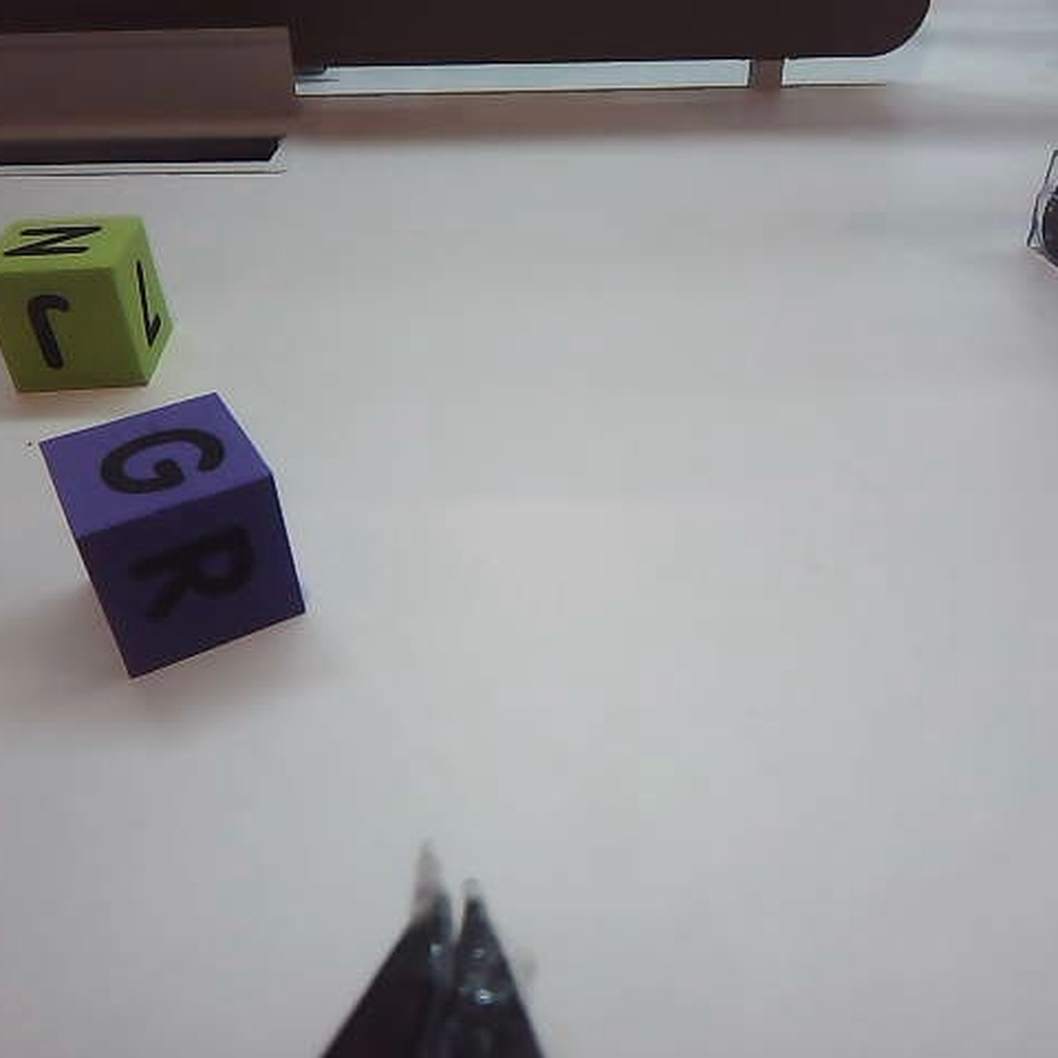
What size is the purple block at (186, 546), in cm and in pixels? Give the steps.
Actual size ≈ 6.9 cm
Endpoints: (138, 415), (223, 644)
Size in the image = sqrt((223 - 138)^2 + (644 - 415)^2) = 244 px
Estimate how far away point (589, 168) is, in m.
0.580
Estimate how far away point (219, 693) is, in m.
0.268
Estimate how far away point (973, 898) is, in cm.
21.8
